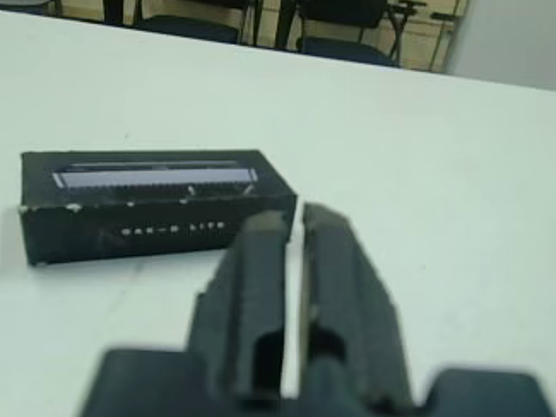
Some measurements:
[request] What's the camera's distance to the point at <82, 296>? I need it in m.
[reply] ~0.182 m
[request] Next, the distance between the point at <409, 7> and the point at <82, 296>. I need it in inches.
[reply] ~99.1 in
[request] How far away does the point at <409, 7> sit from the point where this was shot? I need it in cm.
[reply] ~241.7 cm
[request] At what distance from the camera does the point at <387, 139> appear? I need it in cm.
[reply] ~39.2 cm
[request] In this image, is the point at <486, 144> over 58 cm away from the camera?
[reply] No
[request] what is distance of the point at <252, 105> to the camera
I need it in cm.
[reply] ~41.7 cm
